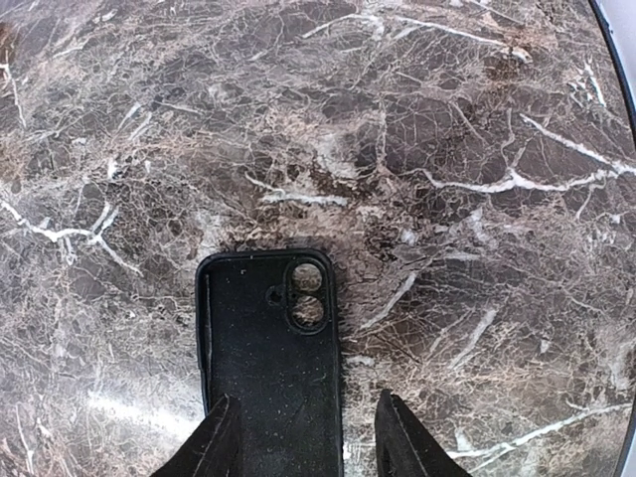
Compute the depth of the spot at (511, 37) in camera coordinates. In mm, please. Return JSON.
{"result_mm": 192}

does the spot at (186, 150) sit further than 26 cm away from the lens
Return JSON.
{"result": false}

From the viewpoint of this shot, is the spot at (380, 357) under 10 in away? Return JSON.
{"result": true}

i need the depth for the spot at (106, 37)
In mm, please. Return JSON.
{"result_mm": 224}

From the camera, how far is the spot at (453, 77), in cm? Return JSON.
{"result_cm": 19.2}

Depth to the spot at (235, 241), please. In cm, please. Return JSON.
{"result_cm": 19.1}

